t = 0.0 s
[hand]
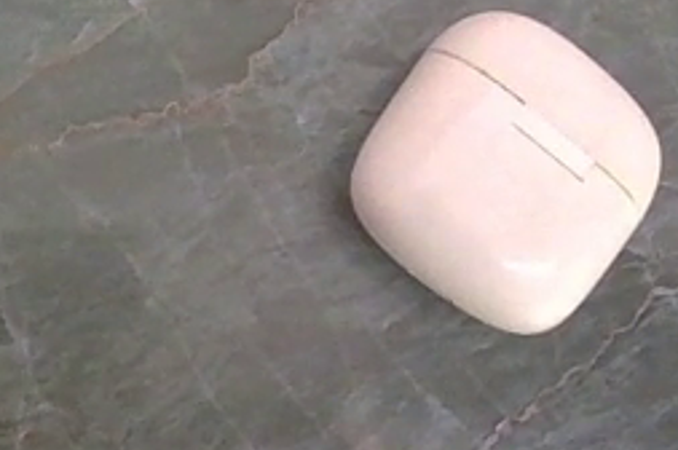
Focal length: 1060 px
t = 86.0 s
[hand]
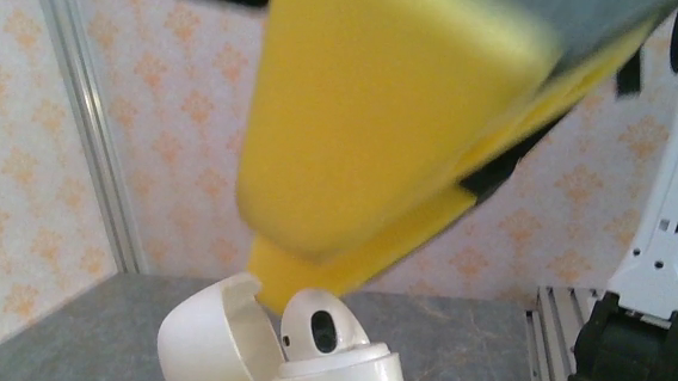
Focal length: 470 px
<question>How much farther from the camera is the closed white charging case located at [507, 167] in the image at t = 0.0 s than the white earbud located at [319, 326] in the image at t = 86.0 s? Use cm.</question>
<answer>9 cm.</answer>
